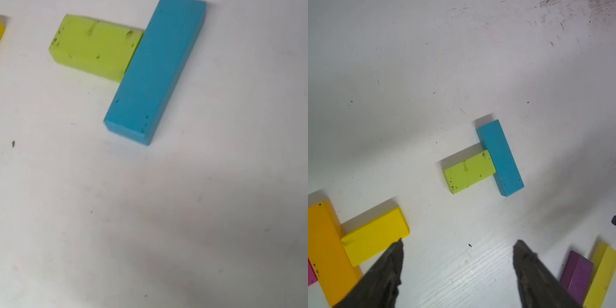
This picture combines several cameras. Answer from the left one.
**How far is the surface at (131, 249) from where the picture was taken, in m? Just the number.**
0.166

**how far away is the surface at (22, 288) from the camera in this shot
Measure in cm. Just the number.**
16.1

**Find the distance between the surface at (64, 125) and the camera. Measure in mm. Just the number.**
193

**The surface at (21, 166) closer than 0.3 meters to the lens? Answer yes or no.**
Yes

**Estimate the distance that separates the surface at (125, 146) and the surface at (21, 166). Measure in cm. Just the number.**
7.5

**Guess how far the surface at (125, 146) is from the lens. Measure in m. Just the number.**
0.185

